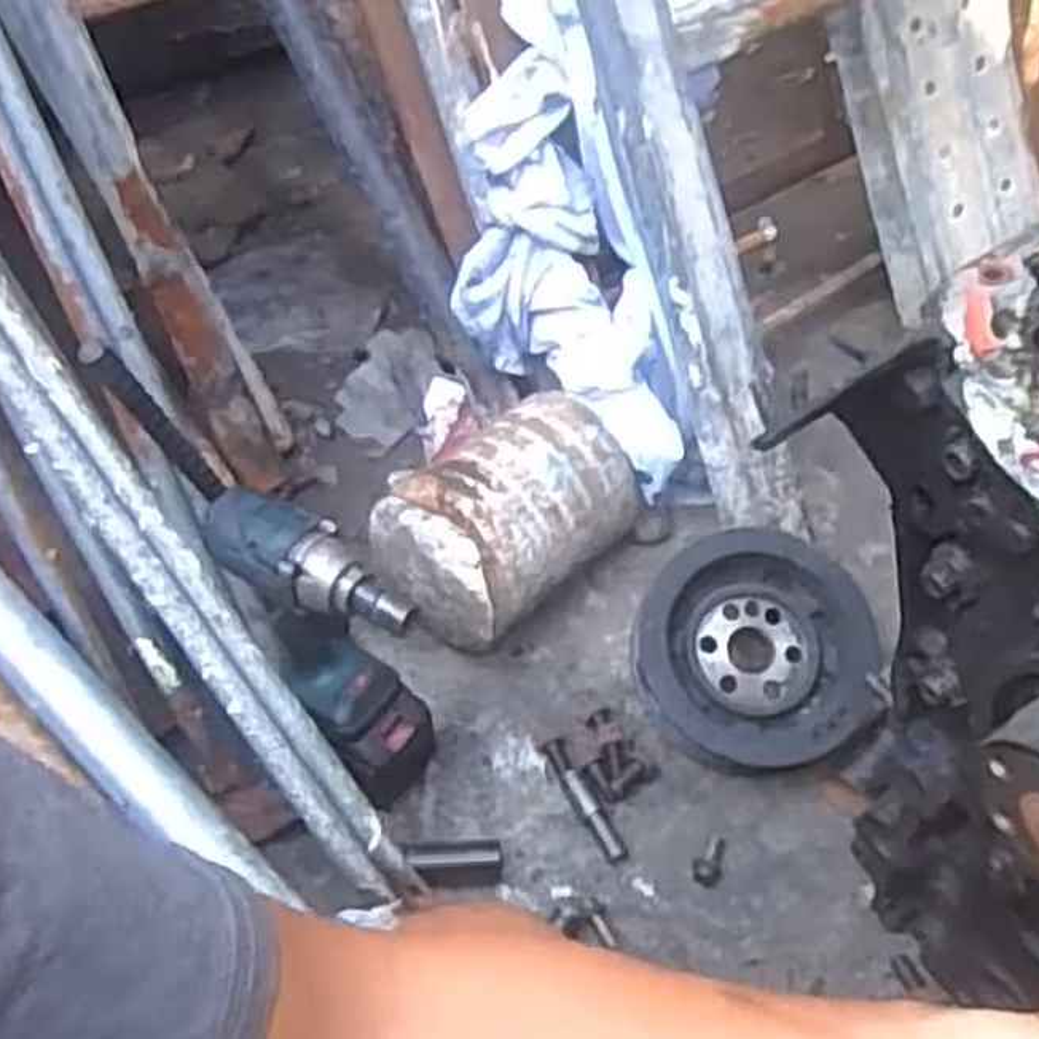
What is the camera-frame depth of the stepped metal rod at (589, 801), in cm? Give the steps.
Opposite edges: (549, 739), (622, 862)
Real size parallel to the image plane ≈ 11.3 cm
Apparent size = sqrt((622 - 549)^2 + (862 - 739)^2) = 143 px
Focal length ≈ 1180 px
Depth = focal length * real size / apparent size = 1180 * 11.3 / 143 = 93.2 cm
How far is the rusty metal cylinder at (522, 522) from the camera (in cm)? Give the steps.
Opposite edges: (391, 591), (597, 417)
Real size parallel to the image plane ≈ 23.9 cm
Apparent size = sqrt((597 - 391)^2 + (591 - 417)^2) = 270 px
Depth = focal length * real size / apparent size = 1180 * 23.9 / 270 = 104.5 cm
